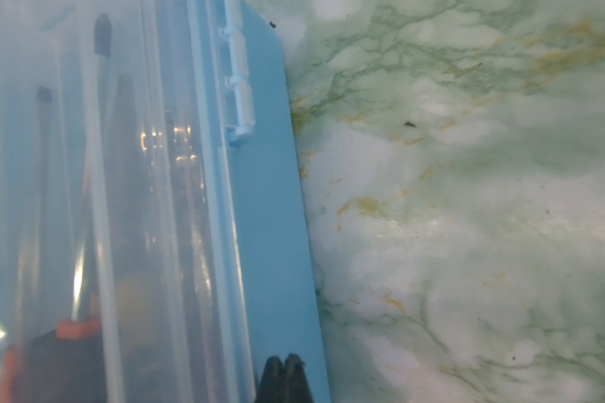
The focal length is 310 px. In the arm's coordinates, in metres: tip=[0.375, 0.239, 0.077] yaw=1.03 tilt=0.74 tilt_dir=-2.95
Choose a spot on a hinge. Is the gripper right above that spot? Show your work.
Hinge: at (238, 70)
Spot straight below the gripper: (343, 314)
Gap right in the picture ≈ -0.012 m
Gap up in the picture ≈ 0.090 m
Picture right, in the arm's axes = (cos(yaw), sin(yaw)) = (cos(1.03), sin(1.03)) = (0.515, 0.857)
Picture up, in the arm's axes = (-sin(yaw), cos(yaw)) = (-0.857, 0.515)
Move = gap right · picture right + gap up · picture up = -0.012 · (0.515, 0.857) + 0.090 · (-0.857, 0.515) = (-0.083, 0.036) m
New position = tip + move = (0.375, 0.239) + (-0.083, 0.036) = (0.292, 0.275) m
Distance to move = √((-0.083)² + 0.036²) = 0.090 m
Lined up (within 0.02 m)? 0.090 ≥ 0.02, so no
